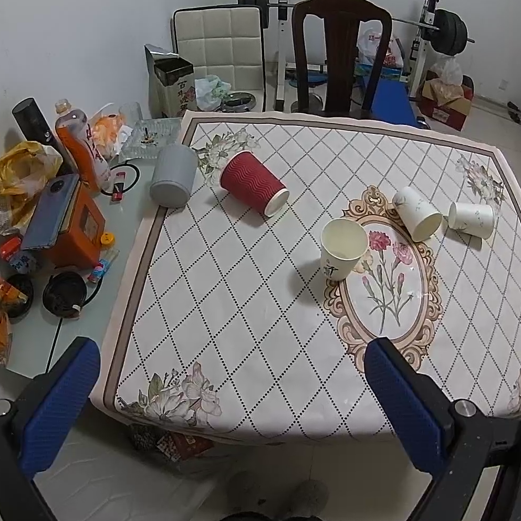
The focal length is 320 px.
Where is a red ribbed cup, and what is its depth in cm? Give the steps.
Position in the image: (246, 176)
Endpoints: (228, 162), (278, 210)
Span in the image = √((278 − 228)² + (210 − 162)²) = 69 px
Actual span ≈ 12.4 cm
Distance from the camera = focal length × actual span / span in the image = 320 × 12.4 / 69 = 57.5 cm
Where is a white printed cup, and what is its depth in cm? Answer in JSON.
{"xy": [473, 219], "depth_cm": 49.0}
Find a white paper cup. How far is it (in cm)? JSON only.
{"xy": [415, 209], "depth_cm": 50.4}
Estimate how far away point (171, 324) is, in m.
0.494
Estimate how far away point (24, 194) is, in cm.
49.6
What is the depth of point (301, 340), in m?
0.462
